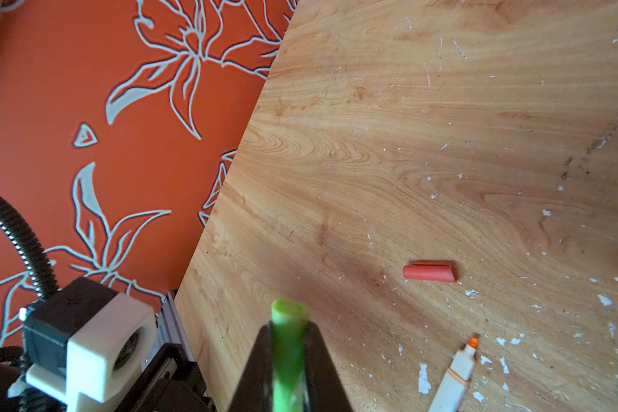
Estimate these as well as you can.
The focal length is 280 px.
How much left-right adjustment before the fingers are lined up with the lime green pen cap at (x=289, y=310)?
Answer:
right by 0.1 cm
